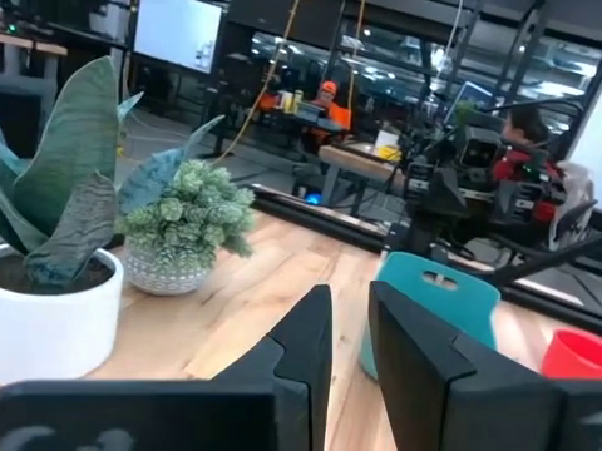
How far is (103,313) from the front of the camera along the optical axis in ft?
1.017

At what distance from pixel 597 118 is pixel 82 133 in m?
3.900

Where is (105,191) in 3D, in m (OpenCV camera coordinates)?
(-0.118, -0.021, 0.247)

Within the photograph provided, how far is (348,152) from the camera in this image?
2.076m

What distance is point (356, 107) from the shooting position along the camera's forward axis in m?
3.636

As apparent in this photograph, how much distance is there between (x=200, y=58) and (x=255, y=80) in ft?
1.902

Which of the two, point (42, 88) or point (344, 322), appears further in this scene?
point (42, 88)

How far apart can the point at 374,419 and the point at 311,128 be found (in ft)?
11.255

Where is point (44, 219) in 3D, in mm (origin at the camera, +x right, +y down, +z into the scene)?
(-164, -4, 262)

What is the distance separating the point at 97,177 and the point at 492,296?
460 mm

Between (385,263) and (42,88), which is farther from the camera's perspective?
(42,88)

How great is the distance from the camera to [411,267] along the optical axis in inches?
21.30

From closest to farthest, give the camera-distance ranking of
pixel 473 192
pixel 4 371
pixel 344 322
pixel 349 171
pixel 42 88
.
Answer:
pixel 4 371, pixel 344 322, pixel 473 192, pixel 349 171, pixel 42 88

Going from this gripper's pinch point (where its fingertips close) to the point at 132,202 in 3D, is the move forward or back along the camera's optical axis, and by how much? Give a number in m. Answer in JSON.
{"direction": "forward", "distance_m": 0.189}

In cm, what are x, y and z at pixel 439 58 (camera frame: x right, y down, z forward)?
(116.9, -141.2, 339.6)

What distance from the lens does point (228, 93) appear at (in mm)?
3777

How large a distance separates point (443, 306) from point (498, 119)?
0.969 feet

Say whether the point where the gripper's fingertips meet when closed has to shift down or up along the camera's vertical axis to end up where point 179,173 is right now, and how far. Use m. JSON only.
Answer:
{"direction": "up", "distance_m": 0.074}

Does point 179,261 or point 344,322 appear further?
point 344,322

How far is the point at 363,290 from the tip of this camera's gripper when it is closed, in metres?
0.494

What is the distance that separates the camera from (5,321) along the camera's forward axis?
271 millimetres

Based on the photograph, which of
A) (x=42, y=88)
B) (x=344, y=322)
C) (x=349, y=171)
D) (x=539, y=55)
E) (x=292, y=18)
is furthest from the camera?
(x=292, y=18)

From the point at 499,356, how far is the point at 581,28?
12.724 feet

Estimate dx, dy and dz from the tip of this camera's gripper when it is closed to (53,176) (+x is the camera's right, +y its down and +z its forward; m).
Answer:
(-0.159, -0.050, 0.132)

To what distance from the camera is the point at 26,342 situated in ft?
0.911

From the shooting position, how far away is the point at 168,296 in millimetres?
448

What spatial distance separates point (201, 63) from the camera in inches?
129.53
